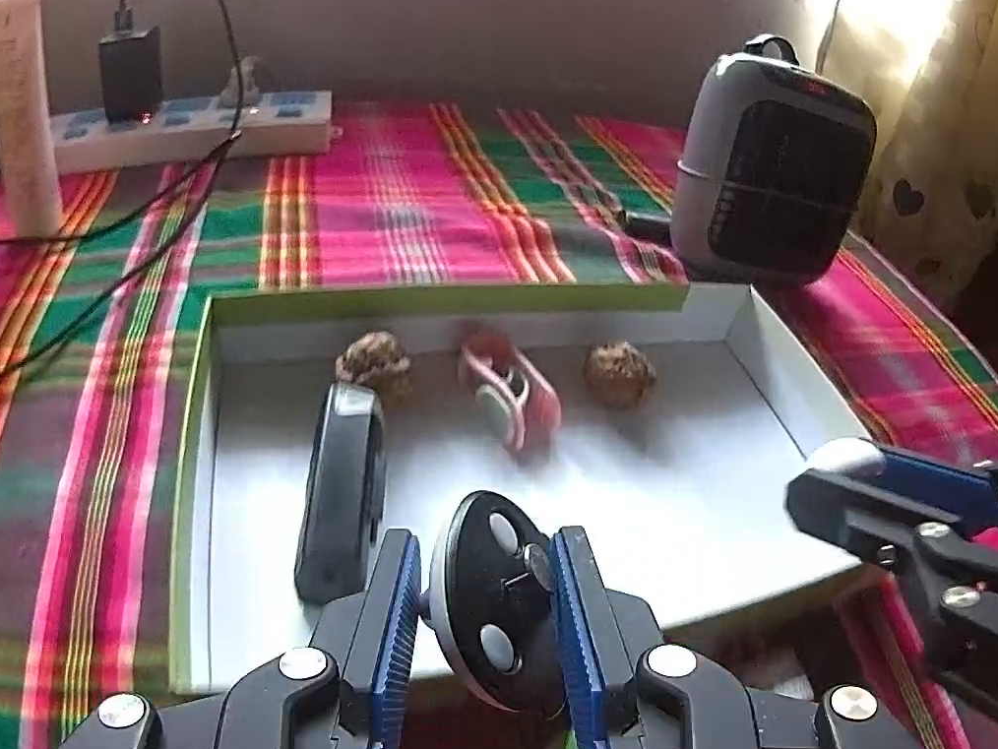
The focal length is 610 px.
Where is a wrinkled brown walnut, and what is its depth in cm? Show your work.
Pixel: (617, 373)
Edges: (592, 347), (642, 398)
Size in the image = √((642 - 592)² + (398 - 347)²) = 71 px
Actual size ≈ 2.8 cm
Distance from the camera = focal length · actual size / size in the image = 610 · 2.8 / 71 = 24.1 cm
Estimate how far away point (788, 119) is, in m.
0.269
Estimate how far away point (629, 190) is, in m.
0.419
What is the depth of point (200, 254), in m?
0.282
